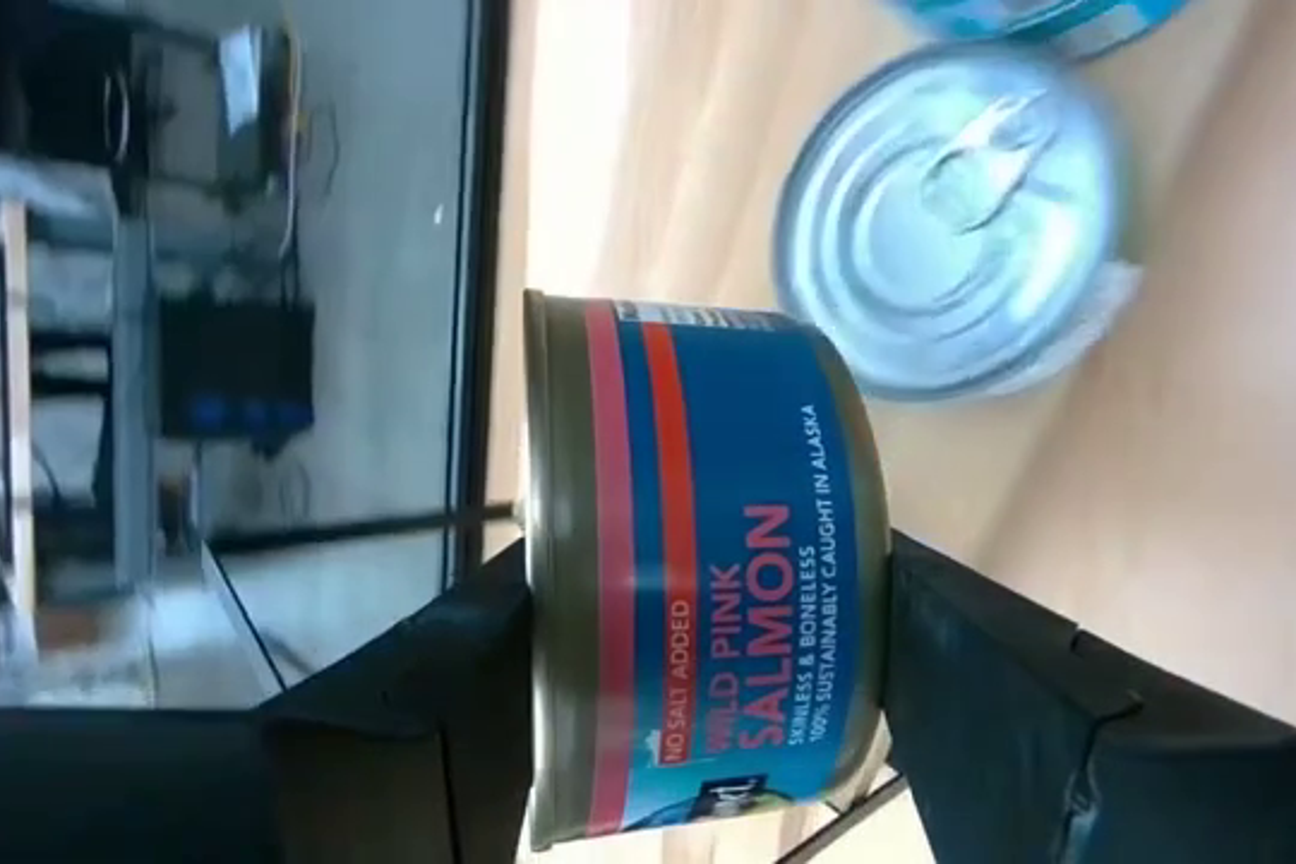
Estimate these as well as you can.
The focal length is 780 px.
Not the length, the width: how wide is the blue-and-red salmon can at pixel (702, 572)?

4.3 cm

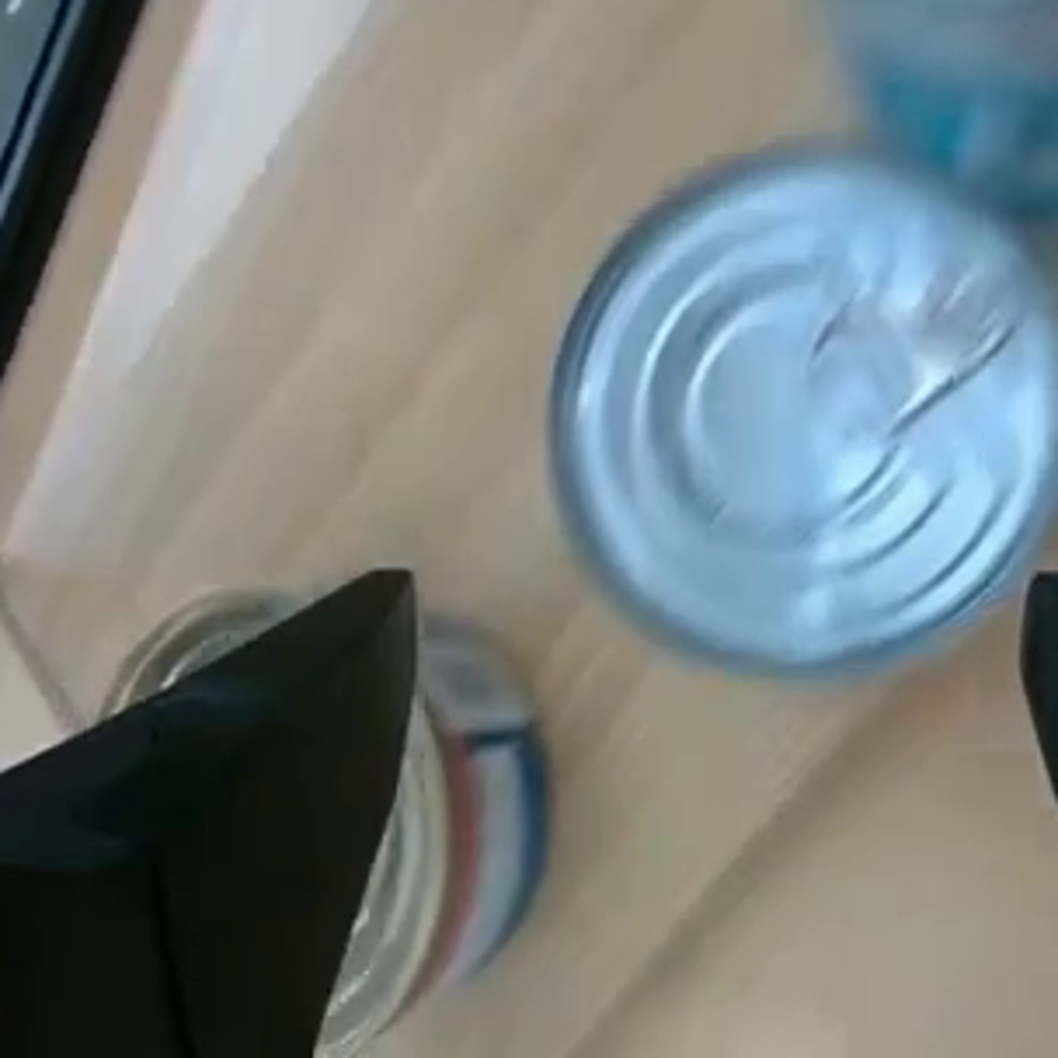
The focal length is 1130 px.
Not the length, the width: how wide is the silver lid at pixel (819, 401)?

7.9 cm

